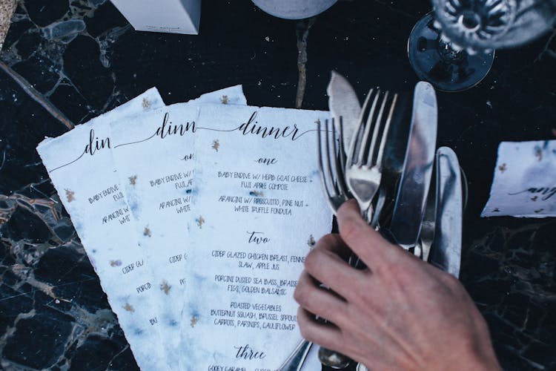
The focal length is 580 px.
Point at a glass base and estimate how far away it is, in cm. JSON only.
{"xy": [445, 59], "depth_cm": 44.2}
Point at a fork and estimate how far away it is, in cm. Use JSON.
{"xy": [369, 151], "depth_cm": 40.2}
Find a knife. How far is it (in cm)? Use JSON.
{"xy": [415, 168], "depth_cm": 40.3}
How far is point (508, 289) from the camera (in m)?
0.449
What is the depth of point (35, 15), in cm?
47.9
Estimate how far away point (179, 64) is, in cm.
46.6
